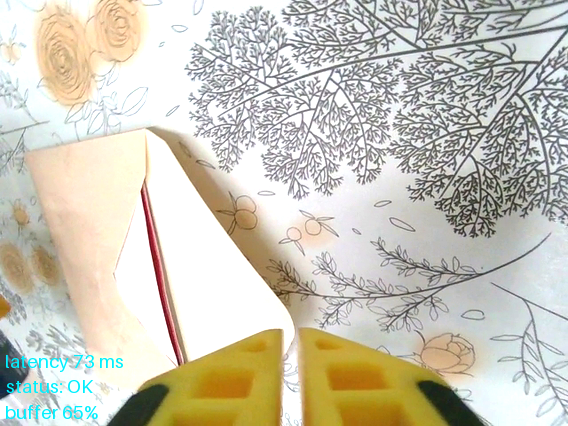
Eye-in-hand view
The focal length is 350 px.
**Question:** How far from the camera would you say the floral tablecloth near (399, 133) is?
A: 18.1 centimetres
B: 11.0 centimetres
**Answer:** B: 11.0 centimetres

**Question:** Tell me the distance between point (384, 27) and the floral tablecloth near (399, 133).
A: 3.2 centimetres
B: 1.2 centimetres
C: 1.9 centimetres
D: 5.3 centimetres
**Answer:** A: 3.2 centimetres

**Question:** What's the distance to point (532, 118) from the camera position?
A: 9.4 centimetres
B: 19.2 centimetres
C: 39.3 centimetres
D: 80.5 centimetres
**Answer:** A: 9.4 centimetres

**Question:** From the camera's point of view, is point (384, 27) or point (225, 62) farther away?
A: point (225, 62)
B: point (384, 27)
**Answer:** A: point (225, 62)

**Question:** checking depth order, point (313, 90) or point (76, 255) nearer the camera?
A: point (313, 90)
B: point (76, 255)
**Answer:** A: point (313, 90)

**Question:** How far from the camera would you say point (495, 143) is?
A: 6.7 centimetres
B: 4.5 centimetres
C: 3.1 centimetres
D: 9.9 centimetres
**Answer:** D: 9.9 centimetres

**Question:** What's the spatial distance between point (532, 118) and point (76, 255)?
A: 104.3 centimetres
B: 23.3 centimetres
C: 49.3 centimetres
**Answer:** B: 23.3 centimetres

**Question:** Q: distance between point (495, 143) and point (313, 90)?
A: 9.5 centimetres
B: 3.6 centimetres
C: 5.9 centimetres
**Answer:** C: 5.9 centimetres

